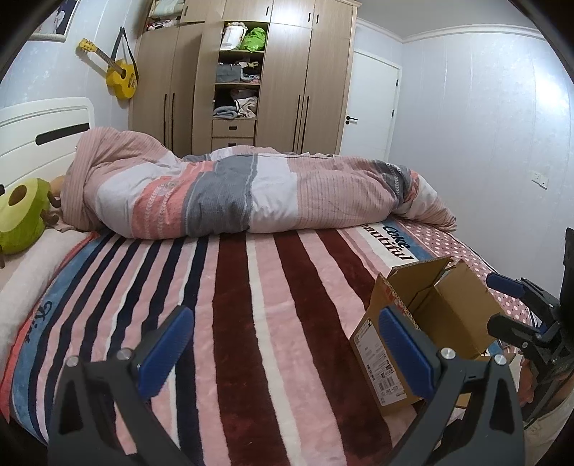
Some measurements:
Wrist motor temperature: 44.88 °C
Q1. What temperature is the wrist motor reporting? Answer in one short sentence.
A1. The wrist motor is at 44.88 °C.

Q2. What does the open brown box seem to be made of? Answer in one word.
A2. Cardboard

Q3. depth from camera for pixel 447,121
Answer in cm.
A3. 159.3 centimetres

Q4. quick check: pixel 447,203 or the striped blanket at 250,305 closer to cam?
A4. the striped blanket at 250,305

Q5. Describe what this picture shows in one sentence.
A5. A bedroom with a striped bed, a bundled-up comforter, an open box at the right and a tall wardrobe in the background, with gripper fingers in the foreground.

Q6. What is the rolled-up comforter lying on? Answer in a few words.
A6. On the bed

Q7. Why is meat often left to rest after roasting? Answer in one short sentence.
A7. Resting helps the meat keep its juices when it is cut.

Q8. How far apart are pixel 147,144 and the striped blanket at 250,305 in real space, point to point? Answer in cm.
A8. 88.0 centimetres

